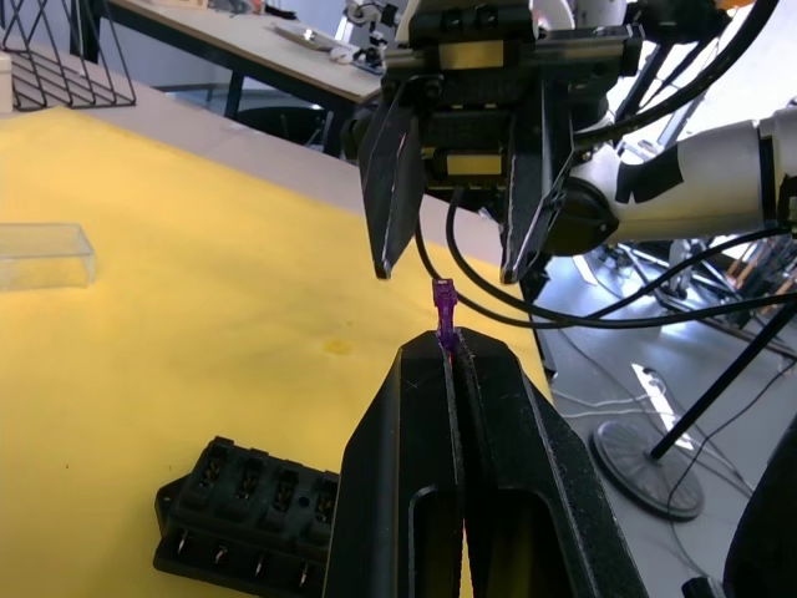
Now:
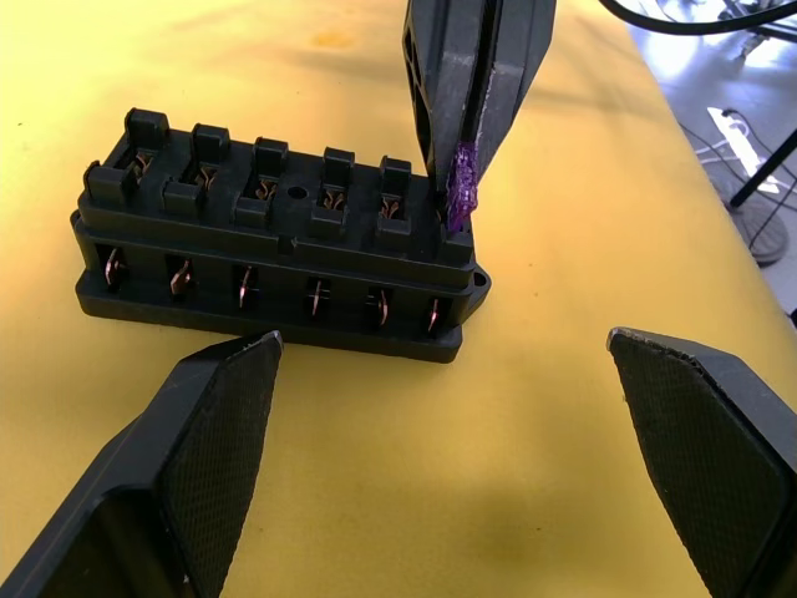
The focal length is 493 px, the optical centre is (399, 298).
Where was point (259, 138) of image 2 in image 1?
[286, 460]
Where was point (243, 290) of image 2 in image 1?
[259, 566]
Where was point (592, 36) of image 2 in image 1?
hidden
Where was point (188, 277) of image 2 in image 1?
[227, 554]
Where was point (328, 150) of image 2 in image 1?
[326, 471]
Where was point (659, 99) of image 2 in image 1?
hidden
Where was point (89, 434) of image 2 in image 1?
out of view
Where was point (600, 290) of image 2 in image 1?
hidden
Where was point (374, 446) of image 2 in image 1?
out of view
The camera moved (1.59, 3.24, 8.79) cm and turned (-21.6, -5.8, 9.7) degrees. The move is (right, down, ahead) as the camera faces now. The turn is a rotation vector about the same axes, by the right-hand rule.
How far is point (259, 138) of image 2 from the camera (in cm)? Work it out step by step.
Same point in image 1: (286, 460)
Lens distortion: small
With the camera's turn undone = (286, 460) rotated by (21.6, 5.8, -9.7) degrees = (354, 280)
Shift in y = 280 - 138 = 142 px
Pixels from centre = 280 - 298 = -18 px
Depth = (focal length × move down - pixels from centre × move ahead) / shift = (493 × 3.24 - (-18) × 8.79) / 142 = (1597.32 - (-158.22)) / 142 = 1755.54 / 142 = 12.4 cm
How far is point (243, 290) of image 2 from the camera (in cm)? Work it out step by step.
Same point in image 1: (259, 566)
Lens distortion: small
With the camera's turn undone = (259, 566) rotated by (21.6, 5.8, -9.7) degrees = (351, 368)
Shift in x = 351 - 243 = 108 px
Pixels from centre = 351 - 399 = -48 px
Depth = (focal length × move right - pixels from centre × move ahead) / shift = (493 × 1.59 - (-48) × 8.79) / 108 = (783.87 - (-421.92)) / 108 = 1205.79 / 108 = 11.2 cm
